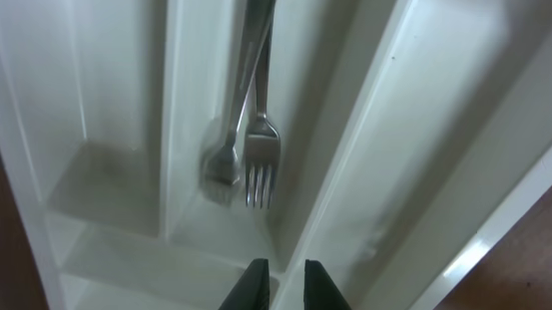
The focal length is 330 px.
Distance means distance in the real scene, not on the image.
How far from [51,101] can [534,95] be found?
306mm

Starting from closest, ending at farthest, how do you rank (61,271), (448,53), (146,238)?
1. (448,53)
2. (146,238)
3. (61,271)

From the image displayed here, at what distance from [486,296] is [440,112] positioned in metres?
0.203

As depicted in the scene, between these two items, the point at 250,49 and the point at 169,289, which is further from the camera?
the point at 169,289

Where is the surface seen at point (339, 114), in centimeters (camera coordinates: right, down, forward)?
(3.9, -2.5, 19.5)

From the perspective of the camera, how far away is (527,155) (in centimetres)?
17.2

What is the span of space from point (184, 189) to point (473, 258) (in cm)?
21.4

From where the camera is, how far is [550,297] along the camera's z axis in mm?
283

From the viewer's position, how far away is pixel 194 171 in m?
0.263

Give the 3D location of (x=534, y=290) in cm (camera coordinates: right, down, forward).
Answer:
(23.1, 12.1, 28.1)

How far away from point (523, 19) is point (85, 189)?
1.080ft

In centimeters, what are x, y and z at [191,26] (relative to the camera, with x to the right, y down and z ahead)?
(-4.7, -7.1, 17.9)

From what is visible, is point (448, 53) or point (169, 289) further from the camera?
point (169, 289)

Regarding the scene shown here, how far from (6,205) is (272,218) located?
0.935ft

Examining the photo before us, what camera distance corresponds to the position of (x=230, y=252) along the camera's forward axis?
260 millimetres

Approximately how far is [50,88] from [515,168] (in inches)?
11.79

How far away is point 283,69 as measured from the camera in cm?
21.1

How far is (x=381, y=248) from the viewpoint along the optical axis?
28.1cm

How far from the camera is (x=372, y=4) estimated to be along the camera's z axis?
16.5cm

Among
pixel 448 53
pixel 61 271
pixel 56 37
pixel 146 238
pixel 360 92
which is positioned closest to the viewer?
pixel 360 92

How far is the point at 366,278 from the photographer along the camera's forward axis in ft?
0.999

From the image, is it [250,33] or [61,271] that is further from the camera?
[61,271]

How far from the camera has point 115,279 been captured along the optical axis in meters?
0.311
